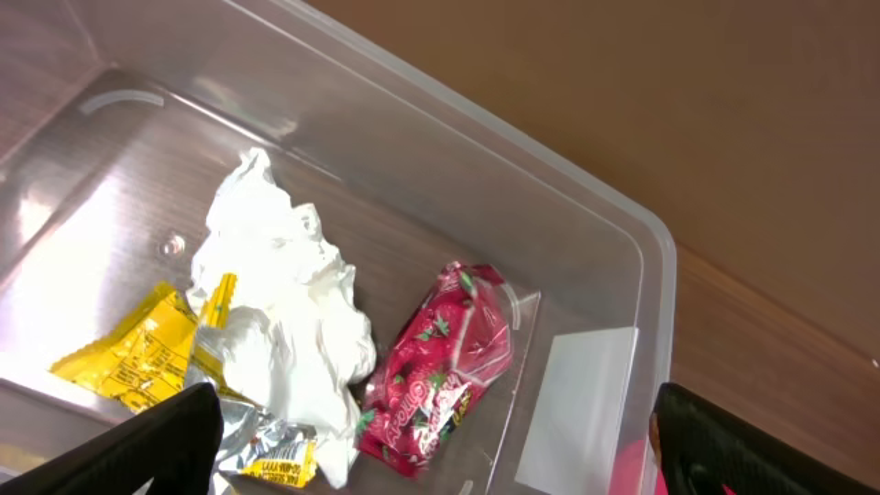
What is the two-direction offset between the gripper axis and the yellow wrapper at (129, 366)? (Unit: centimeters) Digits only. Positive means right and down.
-12.8, 5.3

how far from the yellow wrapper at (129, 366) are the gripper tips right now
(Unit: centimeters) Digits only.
15.7

